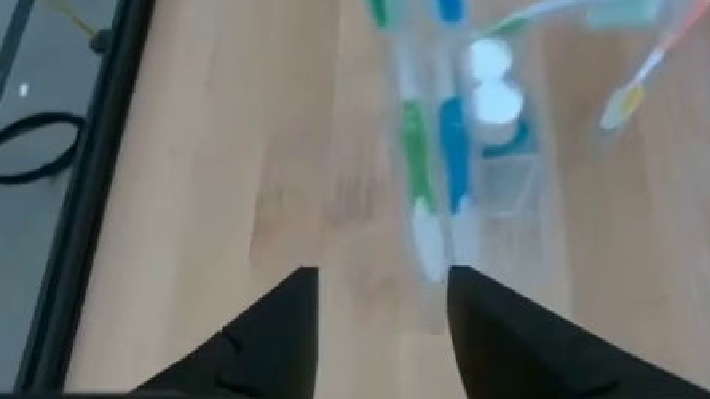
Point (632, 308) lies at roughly 28 cm from the camera.
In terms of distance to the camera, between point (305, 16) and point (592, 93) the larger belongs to point (305, 16).
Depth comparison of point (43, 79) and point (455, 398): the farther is point (43, 79).
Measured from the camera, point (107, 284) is 33 cm away.
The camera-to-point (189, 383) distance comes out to 6 cm.
